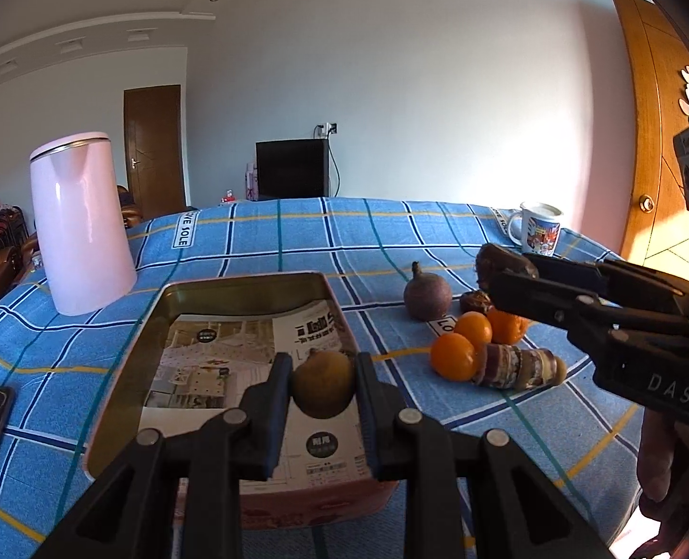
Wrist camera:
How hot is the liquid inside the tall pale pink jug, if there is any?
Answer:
I can't tell from the photo whether there is liquid in it or how hot it would be.
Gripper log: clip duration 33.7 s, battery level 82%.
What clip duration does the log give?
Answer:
33.7 s
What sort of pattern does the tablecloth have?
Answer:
It has a plaid pattern of crossing white, dark, yellow and green lines on blue.
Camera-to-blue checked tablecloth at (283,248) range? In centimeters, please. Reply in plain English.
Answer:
Close to 42.3 cm.
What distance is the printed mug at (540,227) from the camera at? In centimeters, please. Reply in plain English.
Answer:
I'd say 45.5 cm.
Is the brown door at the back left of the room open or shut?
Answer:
It looks shut.
